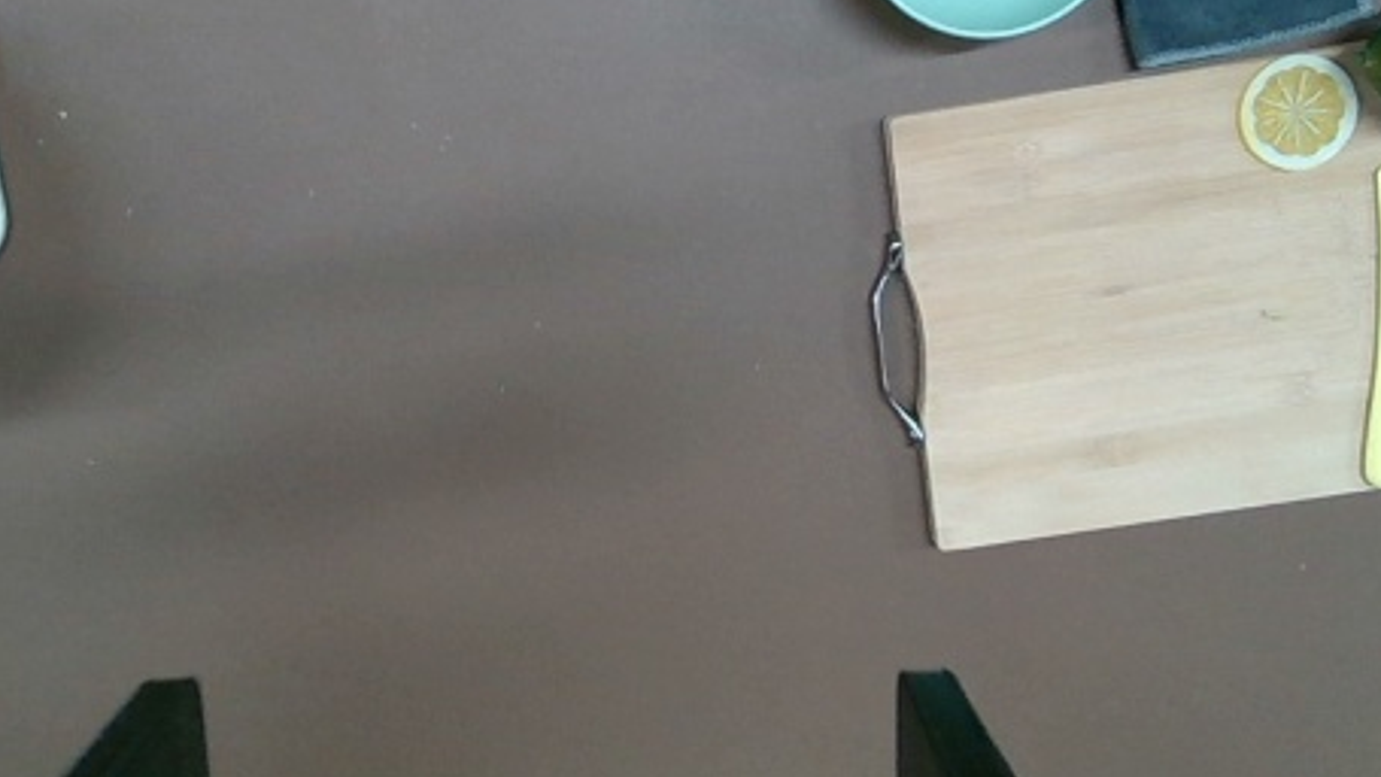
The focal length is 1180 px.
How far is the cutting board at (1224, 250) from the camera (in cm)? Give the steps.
Actual size: about 23.6 cm
Opposite edges: (1199, 67), (1260, 503)
Size in the image = sqrt((1260 - 1199)^2 + (503 - 67)^2) = 440 px
Depth = focal length * actual size / size in the image = 1180 * 23.6 / 440 = 63.3 cm
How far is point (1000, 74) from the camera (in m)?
0.599
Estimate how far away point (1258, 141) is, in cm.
58.9
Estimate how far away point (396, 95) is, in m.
0.604
